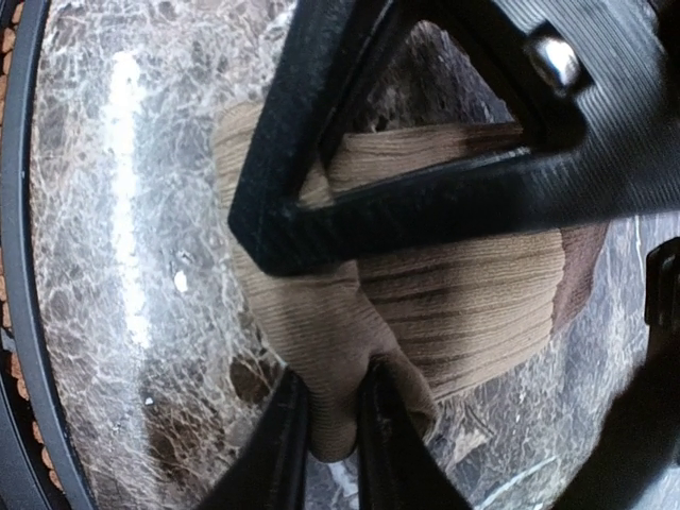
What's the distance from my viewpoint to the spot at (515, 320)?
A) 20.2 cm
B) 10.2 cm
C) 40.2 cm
B) 10.2 cm
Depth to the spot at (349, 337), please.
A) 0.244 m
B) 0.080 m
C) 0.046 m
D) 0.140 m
B) 0.080 m
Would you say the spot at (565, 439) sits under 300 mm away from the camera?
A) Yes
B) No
A) Yes
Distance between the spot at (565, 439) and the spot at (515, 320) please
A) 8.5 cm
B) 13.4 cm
A) 8.5 cm
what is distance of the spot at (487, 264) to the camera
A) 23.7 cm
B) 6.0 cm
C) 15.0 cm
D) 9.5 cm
D) 9.5 cm
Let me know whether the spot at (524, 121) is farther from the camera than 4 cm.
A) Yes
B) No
A) Yes
